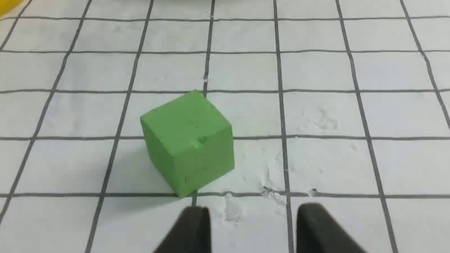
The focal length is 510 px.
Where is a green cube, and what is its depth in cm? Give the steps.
Position in the image: (188, 141)
Opposite edges: (166, 102), (213, 181)
Size in pixels = √((213 − 166)² + (181 − 102)²) = 92 px
Physical size ≈ 4.7 cm
Distance from the camera = focal length × physical size / size in pixels = 510 × 4.7 / 92 = 26.1 cm
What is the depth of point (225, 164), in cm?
26.3
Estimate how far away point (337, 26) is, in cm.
36.0
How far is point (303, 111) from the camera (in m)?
0.301
